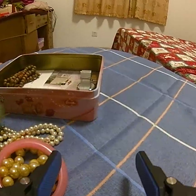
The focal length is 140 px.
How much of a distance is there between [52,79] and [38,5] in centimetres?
151.2

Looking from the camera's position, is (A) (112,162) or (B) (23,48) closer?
(A) (112,162)

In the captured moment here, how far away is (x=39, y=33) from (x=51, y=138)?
194.3 cm

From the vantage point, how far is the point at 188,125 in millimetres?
189

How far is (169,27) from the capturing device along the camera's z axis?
208.5cm

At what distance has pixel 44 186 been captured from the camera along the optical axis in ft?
0.219

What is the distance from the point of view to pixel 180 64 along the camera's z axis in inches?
19.00

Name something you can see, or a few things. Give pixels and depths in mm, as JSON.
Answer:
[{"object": "pink tin", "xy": [47, 104], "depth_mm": 183}, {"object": "wooden beads", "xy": [22, 77], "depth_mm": 260}]

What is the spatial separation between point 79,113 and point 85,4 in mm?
2187

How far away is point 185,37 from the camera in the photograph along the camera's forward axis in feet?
7.127

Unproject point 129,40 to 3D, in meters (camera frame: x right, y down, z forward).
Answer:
(0.247, -0.467, 1.027)

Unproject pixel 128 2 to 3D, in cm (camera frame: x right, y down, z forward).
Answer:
(47.0, -153.0, 177.9)

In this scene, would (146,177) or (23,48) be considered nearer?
(146,177)

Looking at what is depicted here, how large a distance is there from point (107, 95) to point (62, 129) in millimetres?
107

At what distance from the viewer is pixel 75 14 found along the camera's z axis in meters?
1.931

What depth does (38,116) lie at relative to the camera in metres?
0.195

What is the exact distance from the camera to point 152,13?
1898 millimetres
